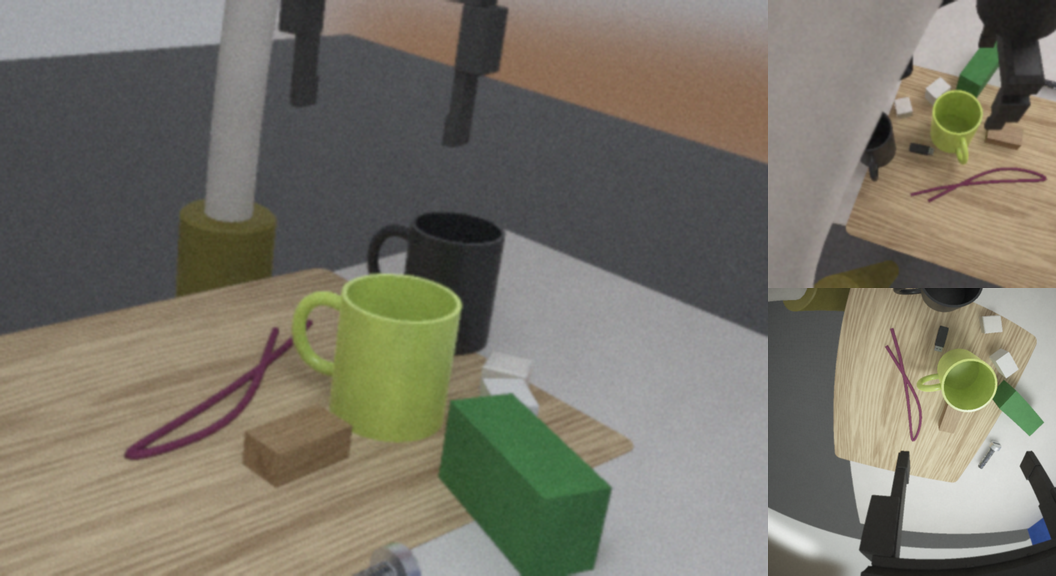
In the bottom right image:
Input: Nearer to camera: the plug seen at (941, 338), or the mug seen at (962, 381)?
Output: plug
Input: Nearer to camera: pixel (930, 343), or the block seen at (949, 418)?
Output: pixel (930, 343)
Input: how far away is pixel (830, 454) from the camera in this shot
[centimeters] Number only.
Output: 181.3
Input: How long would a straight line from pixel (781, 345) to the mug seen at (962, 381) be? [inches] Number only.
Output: 65.0
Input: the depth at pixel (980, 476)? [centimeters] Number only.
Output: 46.1
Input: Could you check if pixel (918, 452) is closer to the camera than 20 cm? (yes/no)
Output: no
